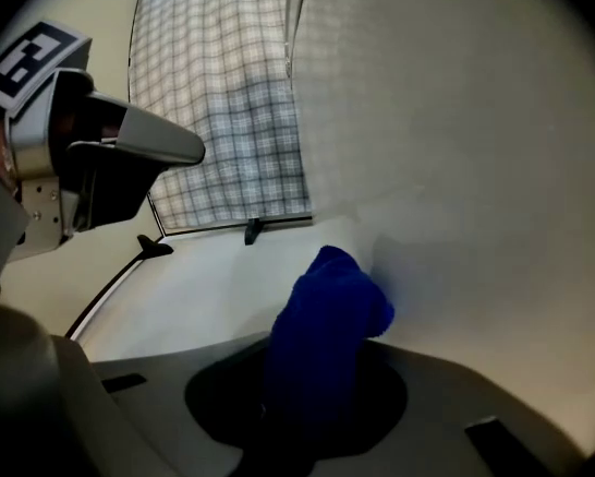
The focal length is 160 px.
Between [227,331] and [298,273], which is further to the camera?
[298,273]

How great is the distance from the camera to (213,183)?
0.558 m

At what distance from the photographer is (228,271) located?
1.403 ft

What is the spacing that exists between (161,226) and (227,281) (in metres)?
0.545

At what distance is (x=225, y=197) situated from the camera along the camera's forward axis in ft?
1.878

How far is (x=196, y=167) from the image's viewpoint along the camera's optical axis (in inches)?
21.16

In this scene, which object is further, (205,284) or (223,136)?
(223,136)

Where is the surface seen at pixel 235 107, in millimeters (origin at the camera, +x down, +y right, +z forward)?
(-432, -205, 457)

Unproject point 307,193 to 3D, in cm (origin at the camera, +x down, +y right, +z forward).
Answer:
(-15.6, 3.5, 56.9)

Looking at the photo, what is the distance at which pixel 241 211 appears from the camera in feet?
1.907

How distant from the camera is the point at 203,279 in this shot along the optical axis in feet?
1.327

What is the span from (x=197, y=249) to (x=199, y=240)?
0.072 meters

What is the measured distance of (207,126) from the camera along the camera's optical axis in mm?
464

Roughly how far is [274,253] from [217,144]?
409 millimetres

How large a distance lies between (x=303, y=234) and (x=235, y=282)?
275 mm

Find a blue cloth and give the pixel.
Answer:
(324, 329)

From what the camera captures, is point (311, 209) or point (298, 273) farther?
point (311, 209)

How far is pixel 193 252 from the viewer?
1.761 ft
